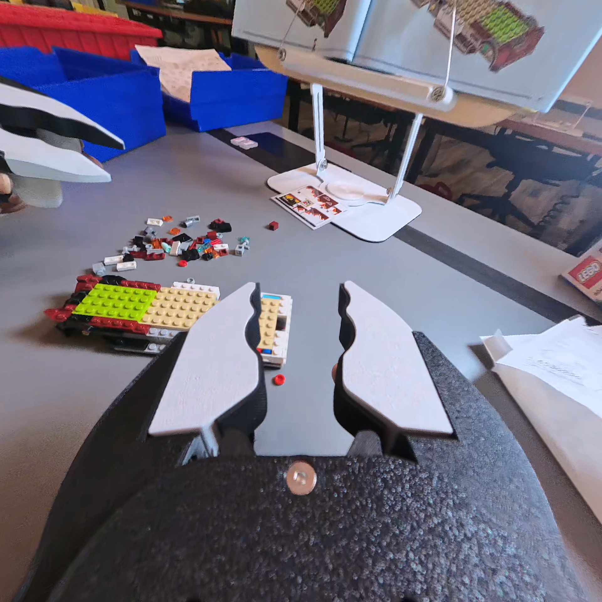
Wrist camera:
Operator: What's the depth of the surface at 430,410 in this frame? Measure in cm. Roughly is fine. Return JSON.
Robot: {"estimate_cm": 7}
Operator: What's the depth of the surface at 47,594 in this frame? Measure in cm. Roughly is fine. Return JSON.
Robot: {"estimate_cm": 4}
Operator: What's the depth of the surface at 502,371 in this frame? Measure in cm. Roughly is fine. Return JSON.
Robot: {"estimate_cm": 19}
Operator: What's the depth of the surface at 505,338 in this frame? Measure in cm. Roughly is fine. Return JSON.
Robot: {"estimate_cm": 24}
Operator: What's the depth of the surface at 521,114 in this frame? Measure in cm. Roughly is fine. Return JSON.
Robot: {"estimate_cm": 117}
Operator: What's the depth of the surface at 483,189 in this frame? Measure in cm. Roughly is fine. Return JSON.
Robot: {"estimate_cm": 252}
